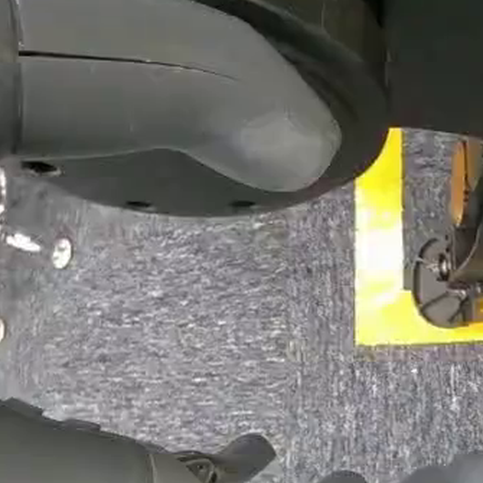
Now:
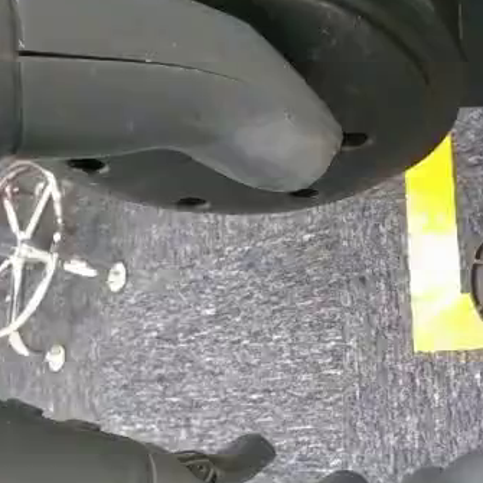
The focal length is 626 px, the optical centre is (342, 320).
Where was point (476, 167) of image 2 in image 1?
[424, 169]
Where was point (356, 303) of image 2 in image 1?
[302, 293]
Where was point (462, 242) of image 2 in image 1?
[406, 241]
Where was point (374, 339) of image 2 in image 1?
[317, 330]
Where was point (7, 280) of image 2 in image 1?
out of view
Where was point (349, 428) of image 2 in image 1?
[289, 415]
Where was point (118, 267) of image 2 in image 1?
[64, 243]
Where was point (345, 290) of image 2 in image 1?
[291, 280]
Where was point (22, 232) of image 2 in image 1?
out of view
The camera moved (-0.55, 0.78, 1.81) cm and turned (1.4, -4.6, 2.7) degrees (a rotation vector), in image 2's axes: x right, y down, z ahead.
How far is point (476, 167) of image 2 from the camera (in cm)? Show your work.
In image 1: (424, 169)
Lens distortion: small
Corrected for the turn = (424, 169) rotated by (-1.4, 4.6, -2.7) degrees = (468, 178)
Parallax in y = 178 − 167 = 11 px
Pixels from centre = 178 − 320 = -142 px
Depth = (focal length × move down − pixels from centre × move ahead) ÷ parallax = (626 × 0.78 − (-142) × 1.81) ÷ 11 = (488.28 − (-257.02)) ÷ 11 = 745.3 ÷ 11 = 67.8 cm
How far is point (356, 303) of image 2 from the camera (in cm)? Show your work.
In image 1: (302, 293)
Lens distortion: small
Corrected for the turn = (302, 293) rotated by (-1.4, 4.6, -2.7) degrees = (351, 309)
Parallax in y = 309 − 303 = 6 px, too small to triangulate
Estimated depth ≈ 73.7 cm
